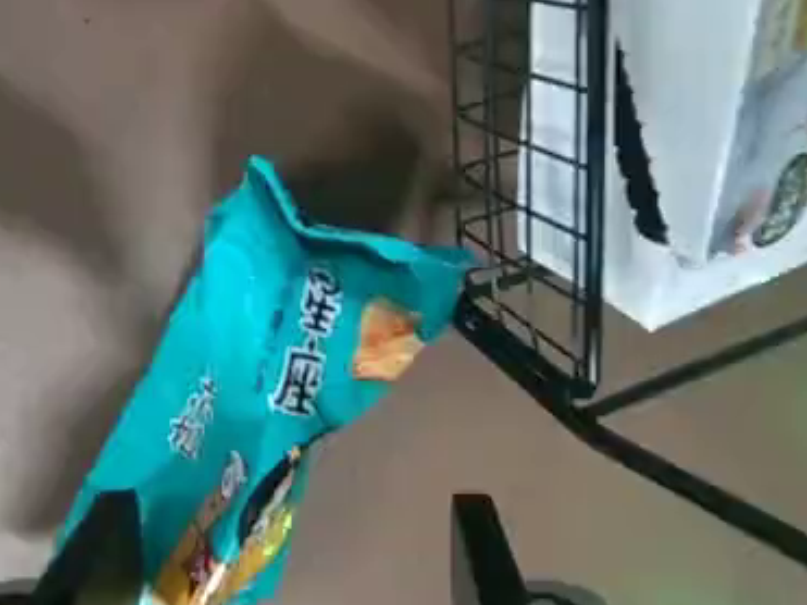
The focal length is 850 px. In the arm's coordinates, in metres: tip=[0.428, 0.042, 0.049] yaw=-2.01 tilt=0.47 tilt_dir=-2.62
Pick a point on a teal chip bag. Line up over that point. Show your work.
Teal chip bag: pixel (296, 320)
Spot straight below the gripper: (297, 517)
Error right in the image ≈ 0.004 m
Error up in the image ≈ 0.037 m
Image right, in the arm's axes = (cos(yaw), sin(yaw)) = (cos(-2.01), sin(-2.01)) = (-0.425, -0.905)
Image up, in the arm's axes = (-sin(yaw), cos(yaw)) = (0.905, -0.425)
Move = error right × image right + error up × image up = 0.004 × (-0.425, -0.905) + 0.037 × (0.905, -0.425) = (0.032, -0.019) m
Target = tip + move = (0.428, 0.042) + (0.032, -0.019) = (0.460, 0.023) m
Distance to move = √(0.032² + (-0.019)²) = 0.037 m
Lined up to begin with (within 0.02 m)? 0.037 ≥ 0.02, so no
